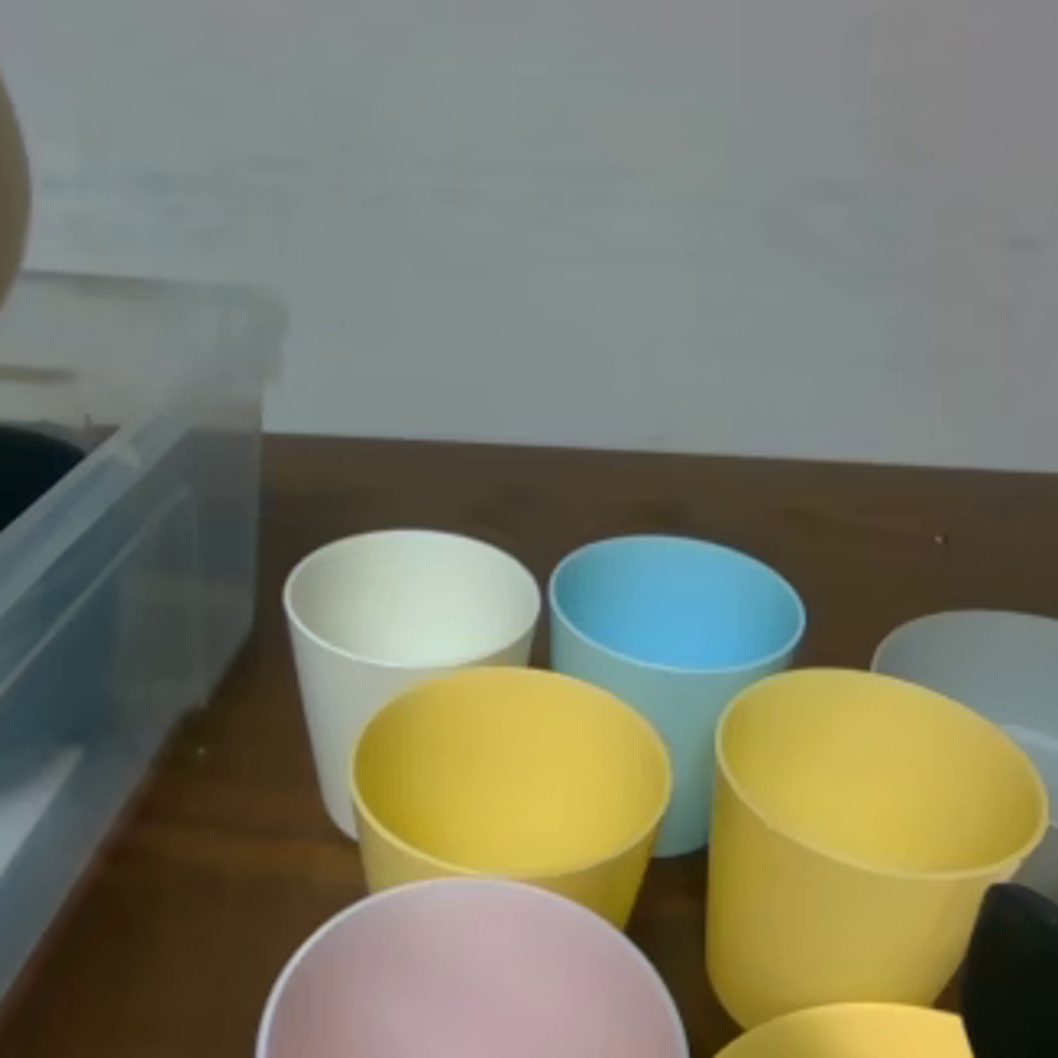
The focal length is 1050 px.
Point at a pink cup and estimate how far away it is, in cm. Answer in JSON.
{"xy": [473, 1036], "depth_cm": 23.0}
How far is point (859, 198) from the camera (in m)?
0.530
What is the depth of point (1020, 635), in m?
0.381
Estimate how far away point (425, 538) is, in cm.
34.5
